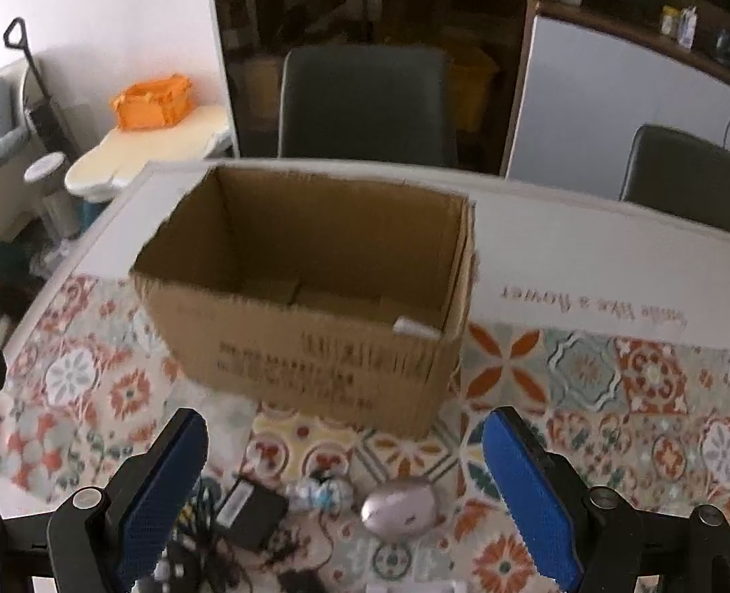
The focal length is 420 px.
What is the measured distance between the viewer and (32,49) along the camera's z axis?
1.254 meters

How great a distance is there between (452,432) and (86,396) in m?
0.369

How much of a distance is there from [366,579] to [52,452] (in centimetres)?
32.5

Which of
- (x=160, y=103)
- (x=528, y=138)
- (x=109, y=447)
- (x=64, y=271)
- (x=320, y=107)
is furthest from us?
(x=160, y=103)

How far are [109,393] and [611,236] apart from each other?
68.4 cm

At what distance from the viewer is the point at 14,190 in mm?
1401

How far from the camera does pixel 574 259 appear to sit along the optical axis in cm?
50.4

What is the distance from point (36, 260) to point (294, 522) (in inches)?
79.59

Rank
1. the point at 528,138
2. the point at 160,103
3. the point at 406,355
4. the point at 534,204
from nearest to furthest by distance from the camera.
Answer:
the point at 406,355
the point at 534,204
the point at 528,138
the point at 160,103

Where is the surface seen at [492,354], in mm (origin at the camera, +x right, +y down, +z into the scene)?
(129, 58, 405)

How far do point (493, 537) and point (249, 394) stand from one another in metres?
0.244

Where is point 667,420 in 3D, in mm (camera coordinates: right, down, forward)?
(323, 129, 343)

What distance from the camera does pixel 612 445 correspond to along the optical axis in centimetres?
33.0

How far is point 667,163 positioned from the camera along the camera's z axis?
56.5 centimetres

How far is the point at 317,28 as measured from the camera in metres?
1.024

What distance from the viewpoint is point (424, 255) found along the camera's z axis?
374 mm

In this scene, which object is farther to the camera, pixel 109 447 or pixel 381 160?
pixel 381 160

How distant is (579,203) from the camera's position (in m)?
0.594

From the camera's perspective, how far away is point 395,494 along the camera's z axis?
0.283 m

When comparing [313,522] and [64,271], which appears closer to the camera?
[313,522]

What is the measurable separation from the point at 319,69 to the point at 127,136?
969 mm

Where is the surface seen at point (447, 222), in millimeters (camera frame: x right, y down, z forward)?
(69, -62, 342)

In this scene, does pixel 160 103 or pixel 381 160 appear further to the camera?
pixel 160 103
